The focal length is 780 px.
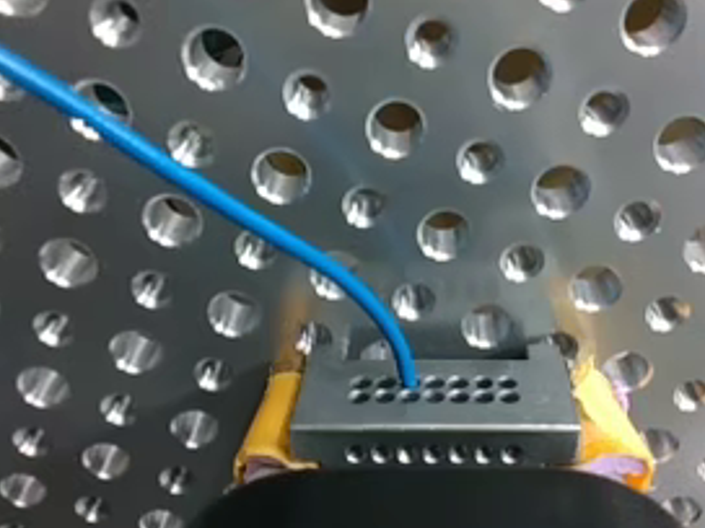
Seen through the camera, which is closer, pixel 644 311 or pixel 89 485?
pixel 644 311

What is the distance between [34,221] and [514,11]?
8.3 centimetres

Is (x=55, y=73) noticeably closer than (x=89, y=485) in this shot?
Yes

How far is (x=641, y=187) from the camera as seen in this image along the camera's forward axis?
123mm

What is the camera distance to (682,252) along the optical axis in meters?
0.128

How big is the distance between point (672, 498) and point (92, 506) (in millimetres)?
121

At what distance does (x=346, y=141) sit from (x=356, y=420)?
0.141ft

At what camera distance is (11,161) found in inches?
5.16

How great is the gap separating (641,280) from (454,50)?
52 mm

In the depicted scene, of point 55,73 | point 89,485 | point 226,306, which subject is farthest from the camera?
point 89,485

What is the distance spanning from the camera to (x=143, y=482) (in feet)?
0.530

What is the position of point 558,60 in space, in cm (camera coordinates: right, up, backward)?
(3.0, 3.0, -11.4)

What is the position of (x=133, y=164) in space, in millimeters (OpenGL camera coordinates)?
(-34, 16, -127)

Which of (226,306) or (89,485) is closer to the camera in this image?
(226,306)

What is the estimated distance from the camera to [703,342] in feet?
0.451

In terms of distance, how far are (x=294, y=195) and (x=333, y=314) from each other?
0.077 ft

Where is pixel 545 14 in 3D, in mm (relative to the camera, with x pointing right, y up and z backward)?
(28, 36, -111)

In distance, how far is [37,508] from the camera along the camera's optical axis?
16.7cm

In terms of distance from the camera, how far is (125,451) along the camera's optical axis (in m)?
0.159

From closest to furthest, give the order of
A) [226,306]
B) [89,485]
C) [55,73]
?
[55,73] < [226,306] < [89,485]

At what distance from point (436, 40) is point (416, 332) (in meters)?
0.051

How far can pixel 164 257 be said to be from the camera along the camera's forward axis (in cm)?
13.5

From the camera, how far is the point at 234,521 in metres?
0.083
